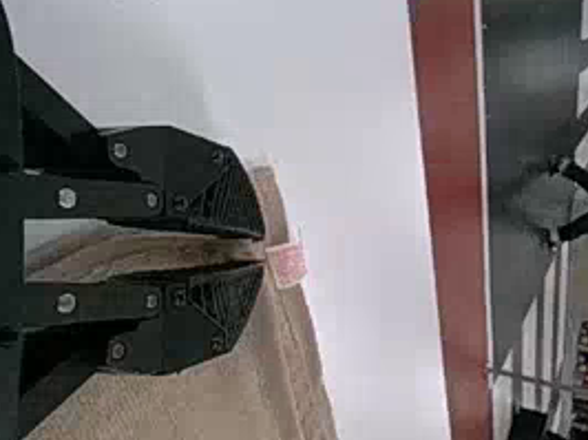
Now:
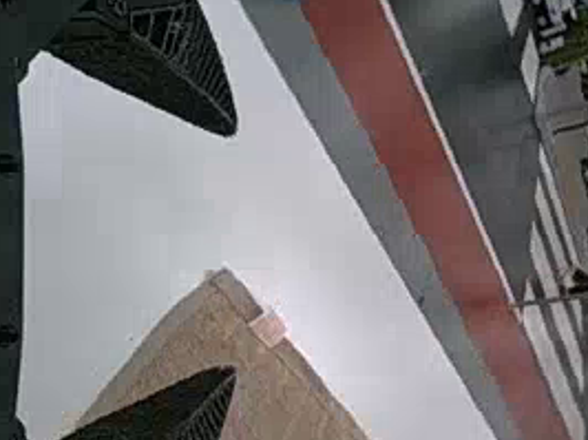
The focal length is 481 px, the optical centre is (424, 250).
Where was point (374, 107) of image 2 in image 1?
[433, 127]
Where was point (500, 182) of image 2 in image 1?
[520, 247]
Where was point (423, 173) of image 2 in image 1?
[453, 208]
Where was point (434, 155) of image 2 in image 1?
[470, 196]
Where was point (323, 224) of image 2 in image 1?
[387, 181]
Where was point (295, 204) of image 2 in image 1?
[368, 142]
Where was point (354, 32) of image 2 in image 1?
[442, 51]
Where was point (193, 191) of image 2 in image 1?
[271, 58]
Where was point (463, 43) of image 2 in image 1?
[533, 105]
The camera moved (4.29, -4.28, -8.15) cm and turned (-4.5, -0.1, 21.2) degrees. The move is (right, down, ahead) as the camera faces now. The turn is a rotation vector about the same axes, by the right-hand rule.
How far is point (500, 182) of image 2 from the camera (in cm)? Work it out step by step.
In image 1: (520, 247)
Lens distortion: small
Corrected for the turn = (520, 247) rotated by (4.5, 0.1, -21.2) degrees = (507, 175)
Parallax in x = 507 - 500 = 7 px, too small to triangulate
Estimated depth ≈ 417.4 cm
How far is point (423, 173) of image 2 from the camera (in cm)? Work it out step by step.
In image 1: (453, 208)
Lens distortion: small
Corrected for the turn = (453, 208) rotated by (4.5, 0.1, -21.2) degrees = (430, 163)
Parallax in y = 163 - 173 = -10 px
Pixels from centre = 163 - 250 = -87 px
Depth = (focal length × move down - pixels from centre × move ahead) / parallax = (481 × (-4.28) - (-87) × (-8.15)) / (-10) = (-2058.68 - 709.05) / (-10) = -2767.73 / (-10) = 276.8 cm
